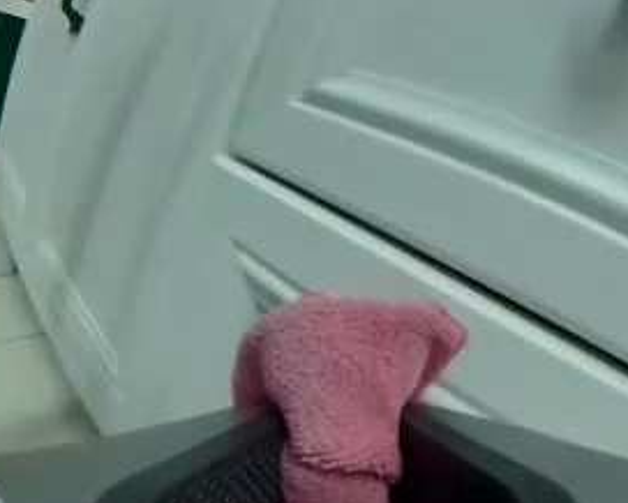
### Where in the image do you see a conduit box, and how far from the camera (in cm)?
no conduit box in view

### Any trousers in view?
no

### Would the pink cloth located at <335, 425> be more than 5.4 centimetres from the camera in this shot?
yes

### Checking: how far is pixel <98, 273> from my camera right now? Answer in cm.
around 24.5 centimetres

